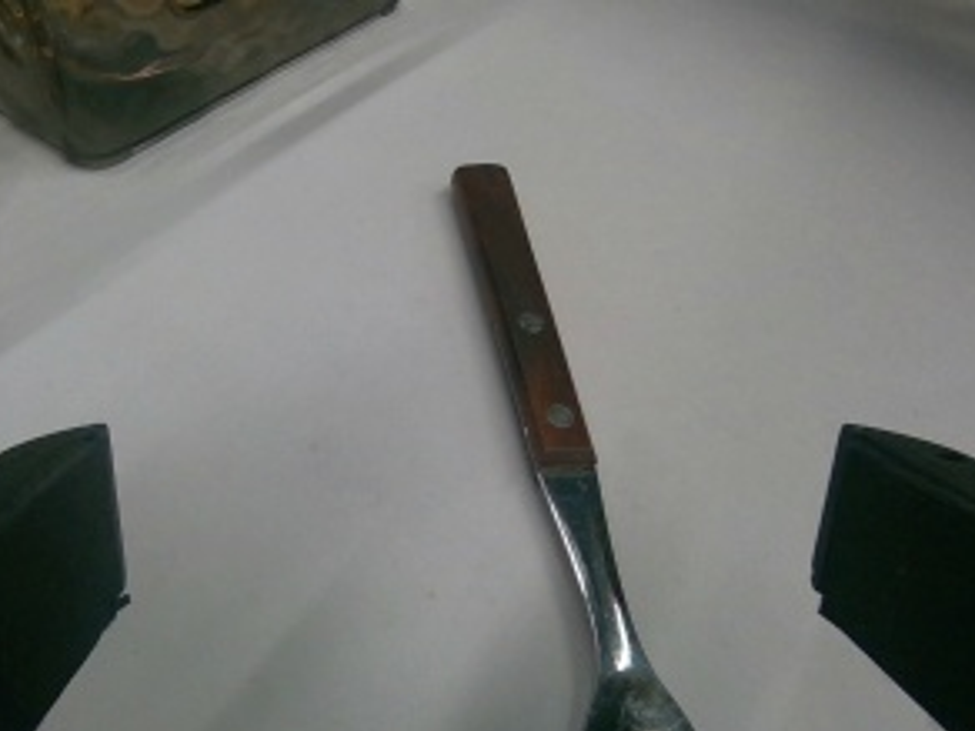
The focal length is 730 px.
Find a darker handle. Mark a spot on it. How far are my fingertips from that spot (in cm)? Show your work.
Where the fingertips would meet: pixel (462, 448), depth ~ 11.4 cm
Darker handle: pixel (492, 218), depth ~ 18.8 cm
Forward = object depth - fingertip depth = 18.8 - 11.4 = 7.4 cm
Right of the fingertips ~ 1.4 cm
Down from the fingertips ~ -5.5 cm
Total distance = sqrt(forward**2 + right**2 + down**2) = sqrt(7.4**2 + 1.4**2 + (-5.5)**2) = 9.3 cm
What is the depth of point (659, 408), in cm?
17.1
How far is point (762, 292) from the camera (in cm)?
20.1
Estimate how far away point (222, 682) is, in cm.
12.4
